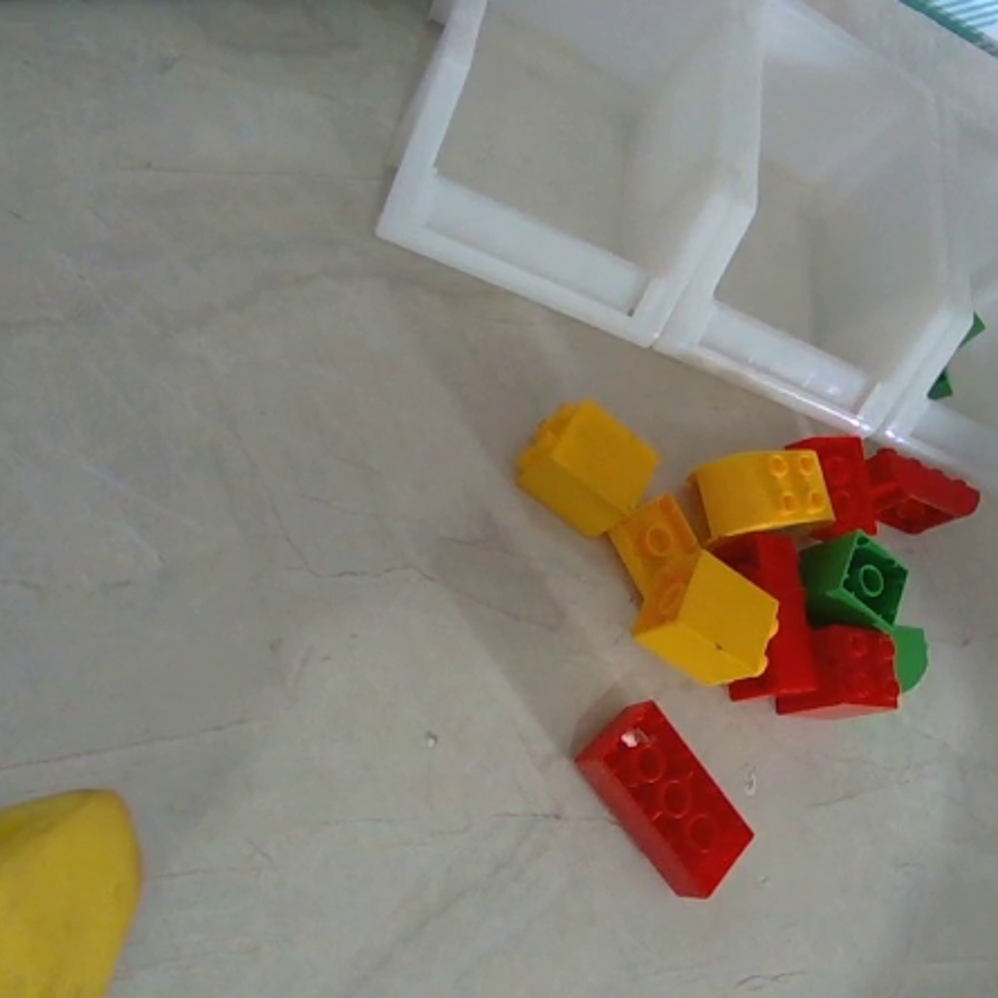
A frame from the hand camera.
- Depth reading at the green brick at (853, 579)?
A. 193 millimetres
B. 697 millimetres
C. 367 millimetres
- C
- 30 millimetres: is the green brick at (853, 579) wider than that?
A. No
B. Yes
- B
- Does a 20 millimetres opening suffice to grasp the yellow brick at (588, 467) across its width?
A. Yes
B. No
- B
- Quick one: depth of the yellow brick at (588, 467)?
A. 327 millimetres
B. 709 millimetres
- A
